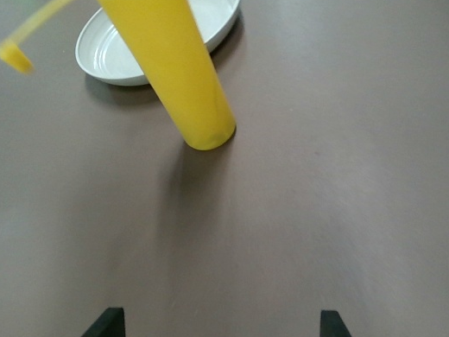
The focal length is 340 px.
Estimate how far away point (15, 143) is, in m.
0.35
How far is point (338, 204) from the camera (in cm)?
21.4
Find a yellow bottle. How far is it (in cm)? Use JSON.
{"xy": [152, 17], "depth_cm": 17.4}
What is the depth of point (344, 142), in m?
0.24
